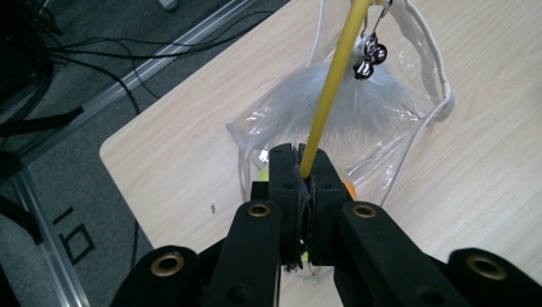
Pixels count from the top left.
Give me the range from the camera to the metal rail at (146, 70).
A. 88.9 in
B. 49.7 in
B.
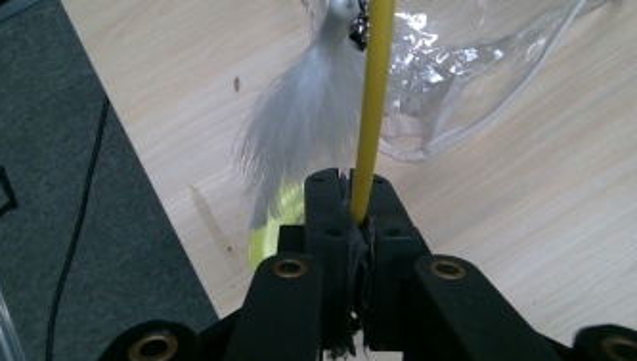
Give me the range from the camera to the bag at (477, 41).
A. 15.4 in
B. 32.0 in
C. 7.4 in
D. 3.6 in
A.
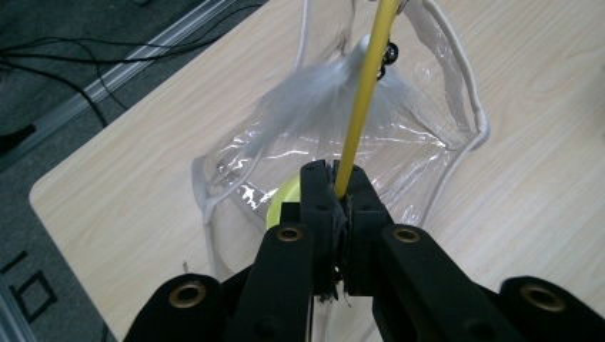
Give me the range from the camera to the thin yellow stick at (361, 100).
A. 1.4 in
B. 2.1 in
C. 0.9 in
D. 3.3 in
D.
